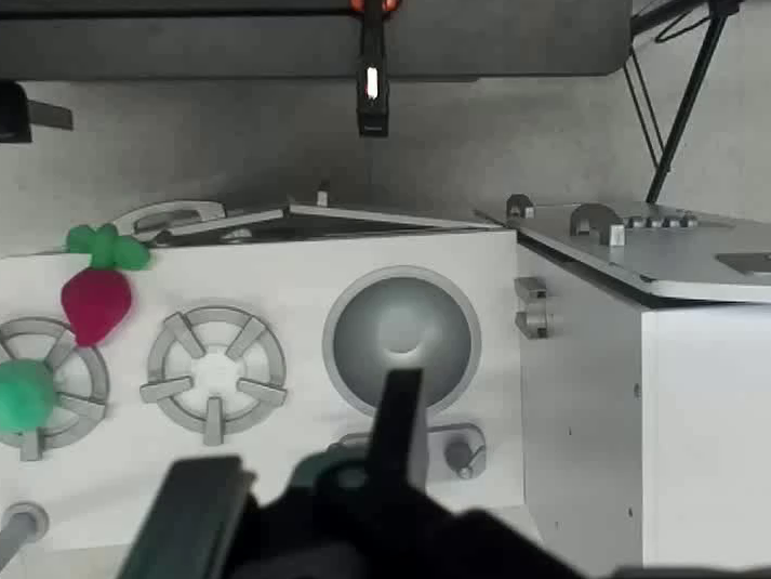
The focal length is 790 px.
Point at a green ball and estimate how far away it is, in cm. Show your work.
Location: (14, 385)
Opposite edges: (10, 360), (24, 430)
Size in the image = √((24 - 10)² + (430 - 360)²) = 71 px
True size ≈ 6.4 cm
Distance from the camera = focal length · true size / size in the image = 790 · 6.4 / 71 = 71.2 cm
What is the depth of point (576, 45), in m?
0.663
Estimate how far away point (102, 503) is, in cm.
80.0
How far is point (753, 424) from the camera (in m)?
0.467
